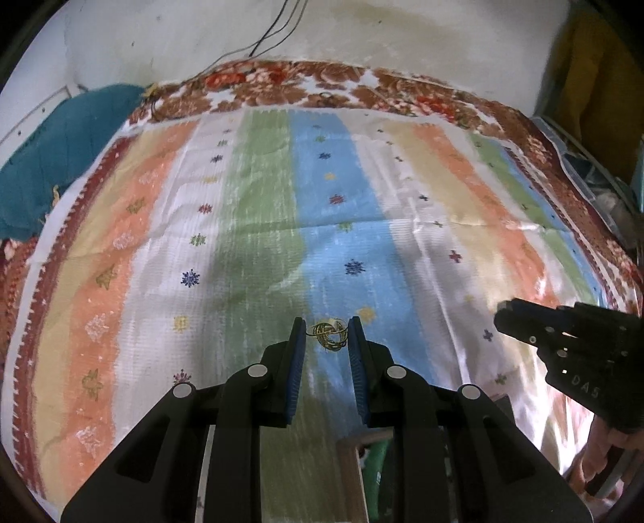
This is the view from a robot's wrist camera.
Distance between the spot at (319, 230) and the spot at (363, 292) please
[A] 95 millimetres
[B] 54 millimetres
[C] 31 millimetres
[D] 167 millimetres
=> [A]
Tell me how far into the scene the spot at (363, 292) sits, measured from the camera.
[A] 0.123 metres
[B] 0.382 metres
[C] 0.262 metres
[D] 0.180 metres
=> [C]
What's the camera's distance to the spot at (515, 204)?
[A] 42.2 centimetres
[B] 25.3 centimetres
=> [A]
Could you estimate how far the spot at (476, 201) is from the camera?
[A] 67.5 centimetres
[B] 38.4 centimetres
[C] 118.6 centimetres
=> [B]
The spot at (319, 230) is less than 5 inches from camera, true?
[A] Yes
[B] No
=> [B]
